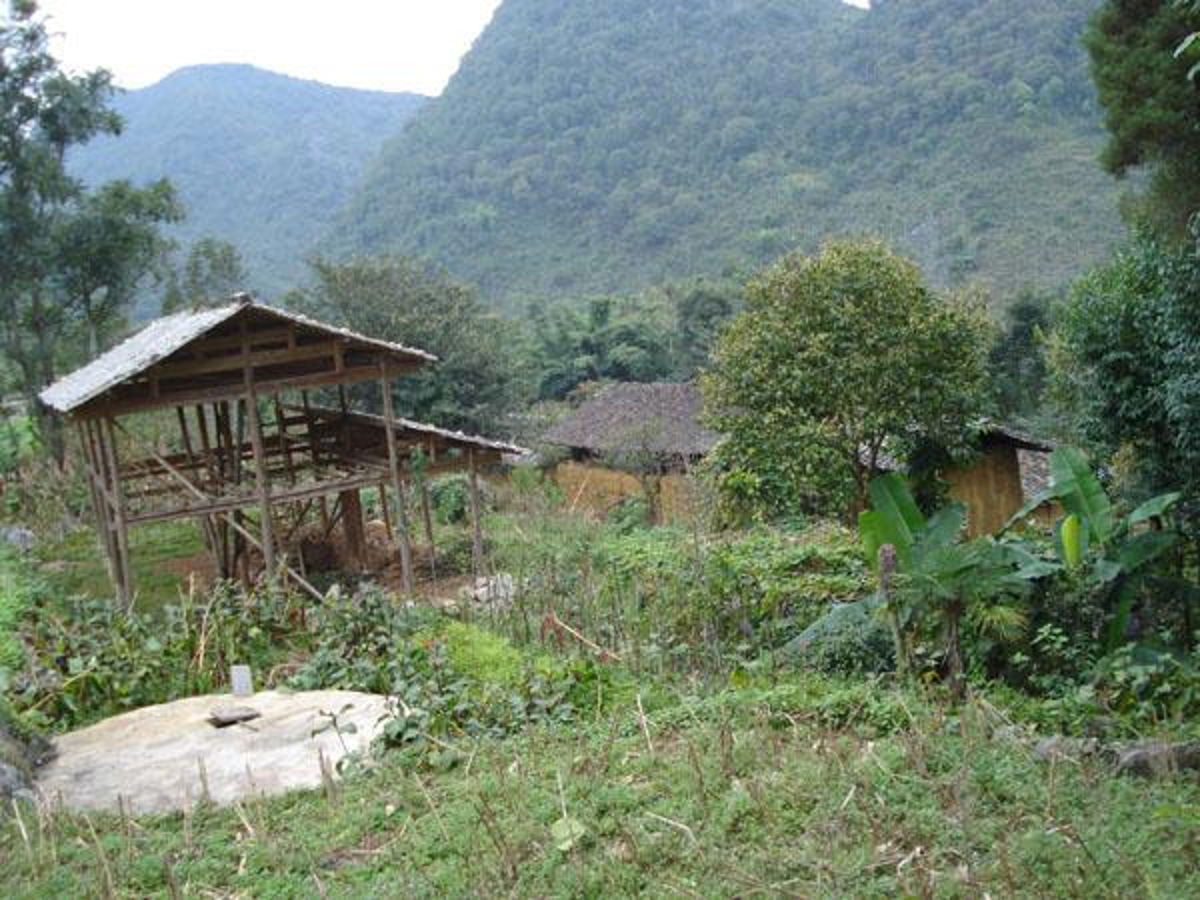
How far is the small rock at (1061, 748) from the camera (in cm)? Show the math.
Opposite edges: (1032, 745), (1099, 749)
True span: about 27.6 cm
Span in the image = sqrt((1099 - 1032)^2 + (749 - 745)^2) = 67 px
Focal length: about 1130 px
Distance = focal length * true span / span in the image = 1130 * 27.6 / 67 = 465.5 cm
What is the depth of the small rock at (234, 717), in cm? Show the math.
Opposite edges: (207, 720), (260, 712)
True span: about 31.4 cm
Span in the image = sqrt((260 - 207)^2 + (720 - 712)^2) = 54 px
Distance = focal length * true span / span in the image = 1130 * 31.4 / 54 = 657.1 cm
